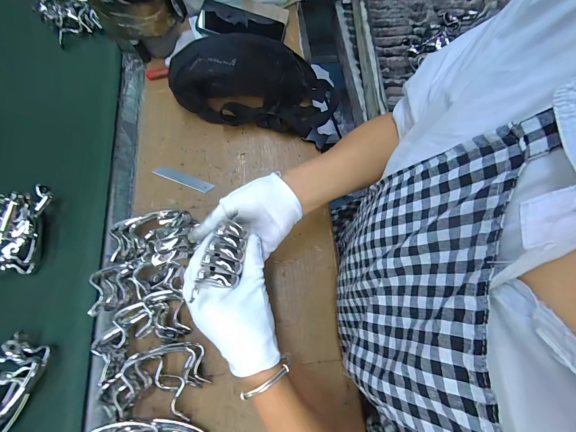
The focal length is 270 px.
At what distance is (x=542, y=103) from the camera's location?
0.163 m

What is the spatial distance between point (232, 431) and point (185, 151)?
16.43 inches

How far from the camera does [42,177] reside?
76.7 centimetres

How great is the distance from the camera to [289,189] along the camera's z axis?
0.315 m

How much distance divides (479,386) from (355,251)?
6.41 inches

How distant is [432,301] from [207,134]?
17.00 inches

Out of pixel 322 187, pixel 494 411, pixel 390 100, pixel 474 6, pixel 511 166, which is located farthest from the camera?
pixel 474 6

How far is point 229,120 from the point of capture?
0.469 meters

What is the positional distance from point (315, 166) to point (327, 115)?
0.208 meters

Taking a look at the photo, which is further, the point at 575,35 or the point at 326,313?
the point at 326,313

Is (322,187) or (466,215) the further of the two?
(322,187)

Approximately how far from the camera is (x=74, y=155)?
0.785 metres

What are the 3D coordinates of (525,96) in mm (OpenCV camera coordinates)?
(147, -74, 169)

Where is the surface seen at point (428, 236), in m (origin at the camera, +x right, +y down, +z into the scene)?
(0.102, 0.015, 0.199)

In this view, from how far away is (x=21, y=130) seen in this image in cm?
72.8

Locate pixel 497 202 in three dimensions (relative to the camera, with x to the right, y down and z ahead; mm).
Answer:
(128, -8, 168)

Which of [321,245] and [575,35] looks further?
[321,245]

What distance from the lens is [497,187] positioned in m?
0.169

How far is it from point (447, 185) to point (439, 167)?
0.054ft

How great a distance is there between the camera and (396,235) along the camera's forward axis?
0.774 feet

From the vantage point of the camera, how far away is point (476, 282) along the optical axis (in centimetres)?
16.2

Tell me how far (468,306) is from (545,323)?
0.034 m

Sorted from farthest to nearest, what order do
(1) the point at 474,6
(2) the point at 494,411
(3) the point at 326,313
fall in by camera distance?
(1) the point at 474,6, (3) the point at 326,313, (2) the point at 494,411
